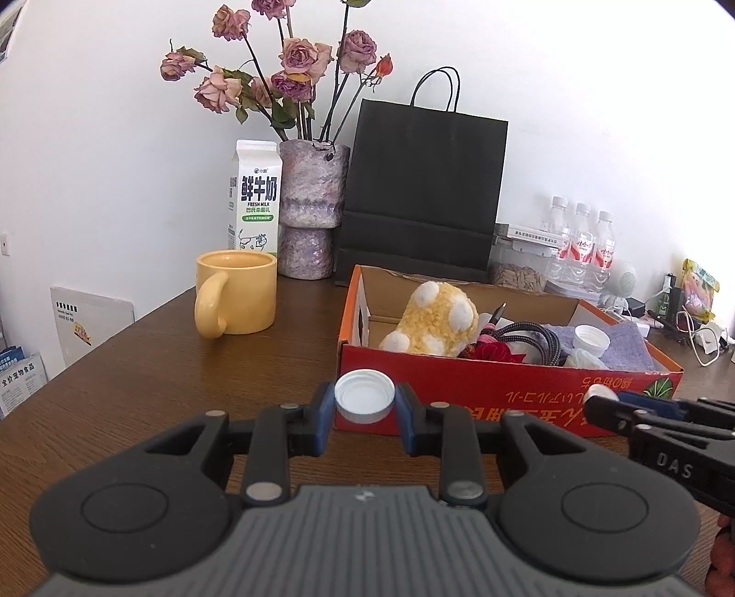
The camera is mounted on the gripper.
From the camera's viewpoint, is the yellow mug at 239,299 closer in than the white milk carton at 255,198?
yes
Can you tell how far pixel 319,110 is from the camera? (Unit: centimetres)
approx. 58.8cm
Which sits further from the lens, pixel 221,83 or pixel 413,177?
pixel 413,177
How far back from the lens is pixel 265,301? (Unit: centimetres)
approx. 37.5cm
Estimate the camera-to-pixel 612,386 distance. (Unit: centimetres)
approx. 22.0cm
